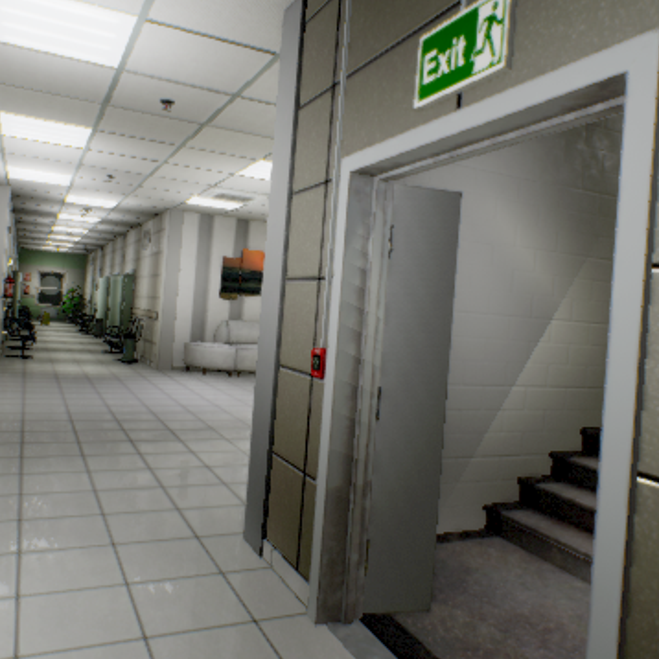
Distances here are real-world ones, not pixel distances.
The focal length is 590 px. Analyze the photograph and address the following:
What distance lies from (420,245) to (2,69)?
13.5 ft

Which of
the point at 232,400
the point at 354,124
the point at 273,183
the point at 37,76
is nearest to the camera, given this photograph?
the point at 354,124

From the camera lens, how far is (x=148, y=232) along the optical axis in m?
13.7

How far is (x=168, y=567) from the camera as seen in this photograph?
10.4ft

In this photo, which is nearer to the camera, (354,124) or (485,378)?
(354,124)

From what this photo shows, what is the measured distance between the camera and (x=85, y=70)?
4.67 metres

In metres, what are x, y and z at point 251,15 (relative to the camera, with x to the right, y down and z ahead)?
(-0.51, -2.01, 3.64)

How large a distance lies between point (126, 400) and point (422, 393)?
20.1 ft

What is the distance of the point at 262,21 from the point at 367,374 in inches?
97.3

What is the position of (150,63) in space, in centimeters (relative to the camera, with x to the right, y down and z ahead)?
(-143, -211, 446)

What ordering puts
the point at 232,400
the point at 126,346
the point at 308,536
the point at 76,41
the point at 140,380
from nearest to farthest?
the point at 308,536 → the point at 76,41 → the point at 232,400 → the point at 140,380 → the point at 126,346

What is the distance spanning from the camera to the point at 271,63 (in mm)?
4392

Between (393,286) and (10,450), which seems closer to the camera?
(393,286)

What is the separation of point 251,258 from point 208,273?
981 millimetres

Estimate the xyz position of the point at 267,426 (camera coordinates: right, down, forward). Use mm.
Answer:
(-374, 555, 3444)

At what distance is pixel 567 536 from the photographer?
12.5 feet

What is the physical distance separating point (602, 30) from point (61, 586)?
3.17 m

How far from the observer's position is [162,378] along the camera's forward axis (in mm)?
10660

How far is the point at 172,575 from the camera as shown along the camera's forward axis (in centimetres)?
310

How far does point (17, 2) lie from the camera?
3583mm

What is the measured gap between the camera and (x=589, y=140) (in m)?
4.59

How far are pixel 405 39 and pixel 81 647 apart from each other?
284cm

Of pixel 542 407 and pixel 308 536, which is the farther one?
pixel 542 407
